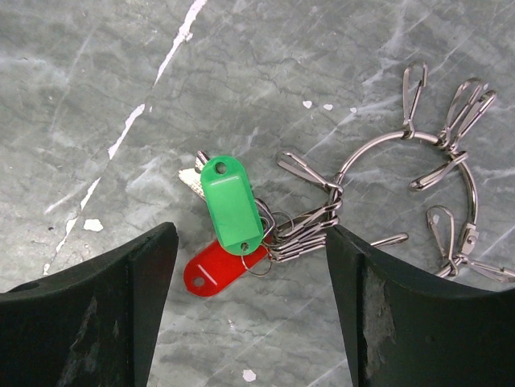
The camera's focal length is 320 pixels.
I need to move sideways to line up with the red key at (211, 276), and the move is 2 centimeters to the left.
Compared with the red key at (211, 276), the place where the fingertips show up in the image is higher.
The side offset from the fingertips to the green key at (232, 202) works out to 1 centimeter to the left.
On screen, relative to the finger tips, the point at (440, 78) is higher.
